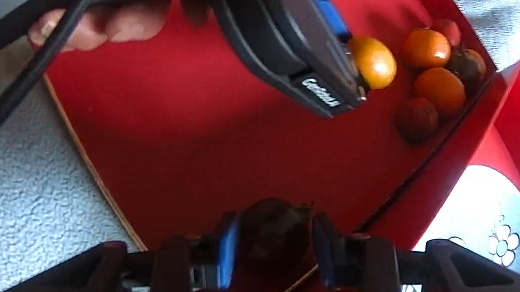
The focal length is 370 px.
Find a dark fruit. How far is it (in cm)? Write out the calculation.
Position in the image: (273, 228)
Opposite edges: (271, 271), (276, 198)
Size in pixels = √((276 - 271)² + (271 - 198)²) = 73 px
Real size ≈ 3.1 cm
Depth = focal length · real size / size in pixels = 370 · 3.1 / 73 = 15.7 cm
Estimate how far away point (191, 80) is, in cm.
20.6
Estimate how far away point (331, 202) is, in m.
0.213
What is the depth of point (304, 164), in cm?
21.6
